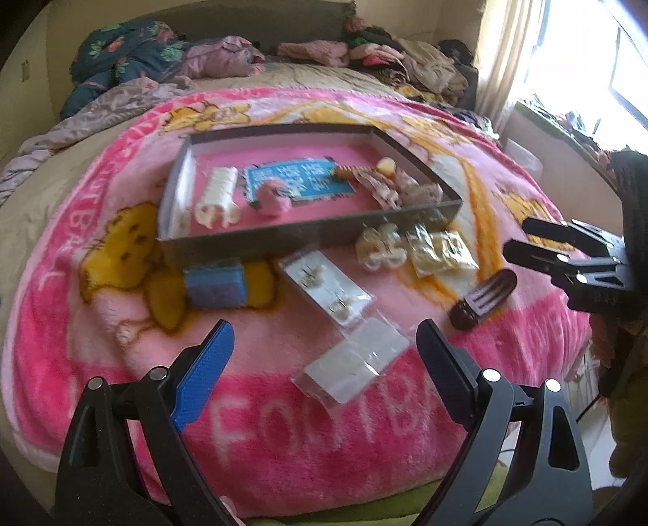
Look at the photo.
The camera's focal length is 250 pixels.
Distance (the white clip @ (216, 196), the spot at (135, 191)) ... 16.9 cm
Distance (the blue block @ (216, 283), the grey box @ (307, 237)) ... 8.1 cm
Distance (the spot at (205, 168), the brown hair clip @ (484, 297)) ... 36.3 cm
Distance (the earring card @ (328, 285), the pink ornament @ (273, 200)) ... 9.1 cm
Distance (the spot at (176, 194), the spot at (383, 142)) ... 31.2 cm
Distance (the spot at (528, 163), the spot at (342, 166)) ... 165.0 cm
